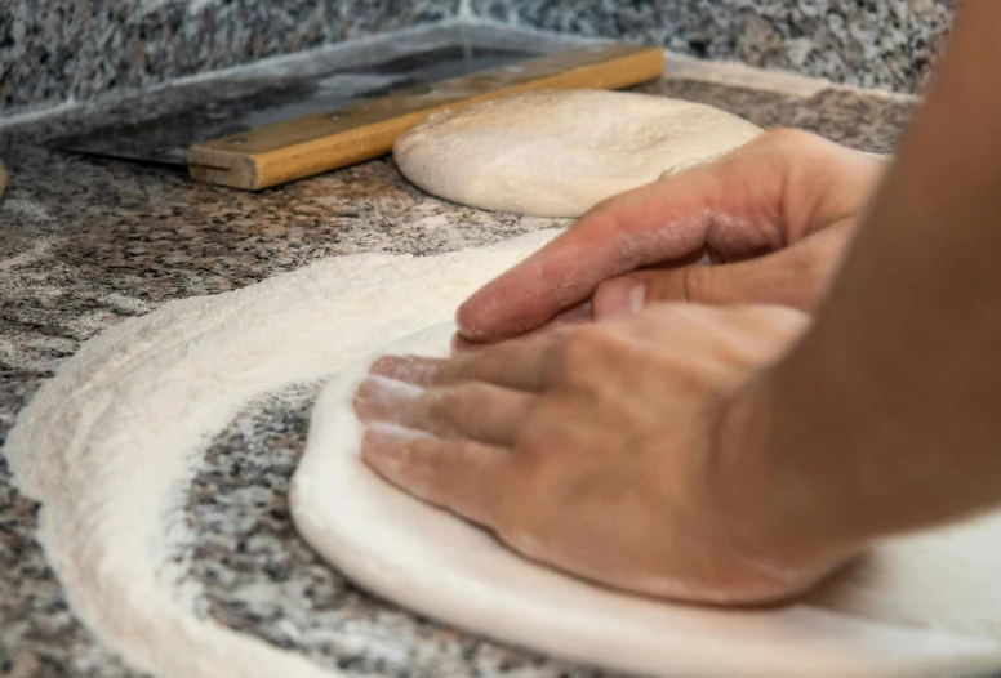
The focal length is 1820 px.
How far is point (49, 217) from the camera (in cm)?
84.6
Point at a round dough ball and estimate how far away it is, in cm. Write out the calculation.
Location: (561, 147)
Edges: (396, 163), (760, 129)
Apparent span = √((760 − 396)² + (163 − 129)²) = 366 px
Physical span ≈ 17.5 cm
Distance from the camera = focal length × physical span / apparent span = 1820 × 17.5 / 366 = 87.0 cm
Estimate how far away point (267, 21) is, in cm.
113.2
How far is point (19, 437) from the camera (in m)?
0.615
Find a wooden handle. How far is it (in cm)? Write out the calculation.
Location: (401, 114)
Edges: (192, 172), (661, 52)
Apparent span = √((661 − 192)² + (172 − 52)²) = 484 px
Physical span ≈ 24.7 cm
Distance from the camera = focal length × physical span / apparent span = 1820 × 24.7 / 484 = 92.9 cm
